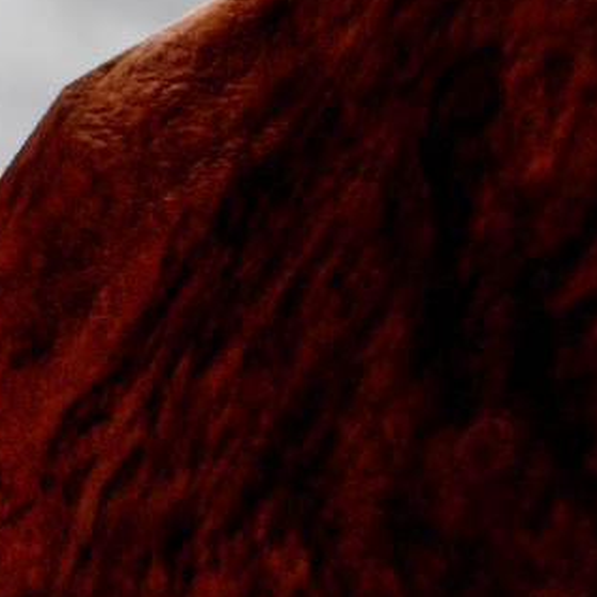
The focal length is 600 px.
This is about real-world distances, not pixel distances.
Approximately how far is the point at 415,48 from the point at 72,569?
8.83 feet

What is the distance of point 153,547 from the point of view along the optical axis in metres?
2.40

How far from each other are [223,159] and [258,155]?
192 mm

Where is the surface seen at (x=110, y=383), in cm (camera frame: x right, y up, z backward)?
(-83, -38, -284)

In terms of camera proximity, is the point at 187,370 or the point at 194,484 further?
the point at 187,370

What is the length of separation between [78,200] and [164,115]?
55 centimetres

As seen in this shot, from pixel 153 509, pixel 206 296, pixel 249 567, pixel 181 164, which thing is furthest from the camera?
pixel 181 164

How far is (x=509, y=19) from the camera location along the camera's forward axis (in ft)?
6.42

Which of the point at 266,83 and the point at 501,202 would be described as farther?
the point at 266,83

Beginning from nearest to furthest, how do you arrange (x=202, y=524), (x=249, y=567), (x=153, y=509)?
(x=249, y=567), (x=202, y=524), (x=153, y=509)

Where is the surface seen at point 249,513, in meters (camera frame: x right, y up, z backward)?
(-0.16, -0.74, -2.12)

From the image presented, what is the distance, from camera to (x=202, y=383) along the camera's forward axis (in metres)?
2.44

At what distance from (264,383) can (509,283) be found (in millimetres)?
951

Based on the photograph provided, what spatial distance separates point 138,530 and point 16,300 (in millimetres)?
1241

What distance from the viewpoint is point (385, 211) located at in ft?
7.33

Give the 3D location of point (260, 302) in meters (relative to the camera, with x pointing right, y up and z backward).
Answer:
(-0.14, -0.01, -2.41)

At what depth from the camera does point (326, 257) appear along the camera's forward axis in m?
2.31

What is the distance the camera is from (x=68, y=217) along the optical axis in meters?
2.89

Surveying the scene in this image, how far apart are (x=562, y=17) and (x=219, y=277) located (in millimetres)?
1625

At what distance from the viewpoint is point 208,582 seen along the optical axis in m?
2.17

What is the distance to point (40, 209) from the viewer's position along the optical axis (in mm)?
2894

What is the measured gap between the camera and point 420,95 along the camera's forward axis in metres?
2.20

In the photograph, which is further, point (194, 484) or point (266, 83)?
point (266, 83)
